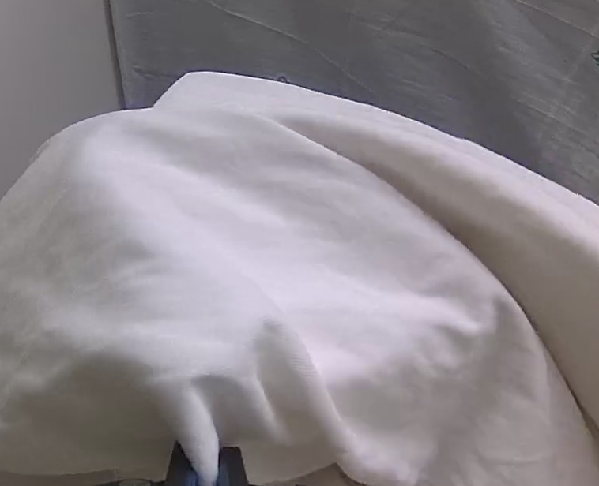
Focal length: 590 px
1. Who's closer to the camera, the surface at (144, 31) or the surface at (446, 43)?
The surface at (446, 43) is closer.
2. Quick one: depth of the surface at (582, 193)? In meters, please.
Roughly 0.492 meters.
3. How far does the surface at (414, 112) lie from the point of view of this shot? In meters, please.
The depth is 0.530 meters.
4. Depth to the surface at (284, 11), please. In meters, please.
It's 0.526 meters away.
5. Work out how far the surface at (203, 61) is from the camera's viewpoint. In meters, please.
That's 0.581 meters.
6. camera to the surface at (46, 48) distance pls
In meters, please.
Estimated at 0.473 meters.
